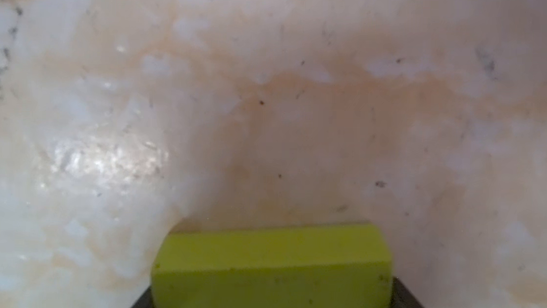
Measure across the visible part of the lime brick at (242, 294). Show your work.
Physical size: about 6.0 cm
Edge pixels: (153, 299), (391, 287)
Size in the image = sqrt((391 - 153)^2 + (299 - 287)^2) = 238 px
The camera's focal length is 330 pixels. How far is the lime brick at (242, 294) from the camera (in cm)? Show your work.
Distance = focal length * physical size / size in the image = 330 * 6.0 / 238 = 8.3 cm
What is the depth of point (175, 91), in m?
0.08
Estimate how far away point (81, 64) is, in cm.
8.1
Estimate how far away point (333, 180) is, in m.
0.09
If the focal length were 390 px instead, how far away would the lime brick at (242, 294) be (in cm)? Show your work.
Distance = focal length * physical size / size in the image = 390 * 6.0 / 238 = 9.8 cm
